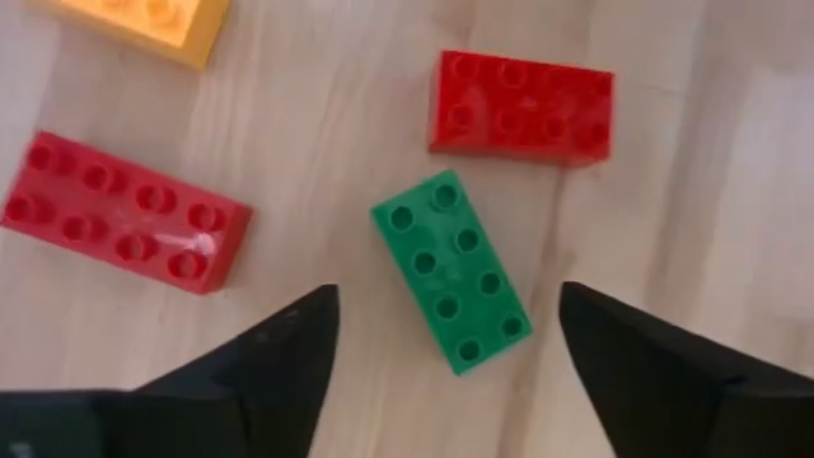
direction to move the yellow block at (145,19) to reach the green block at (453,270), left or right: right
Sliding the yellow block at (145,19) over to the green block at (453,270) would move it in the image in this vertical direction: down.
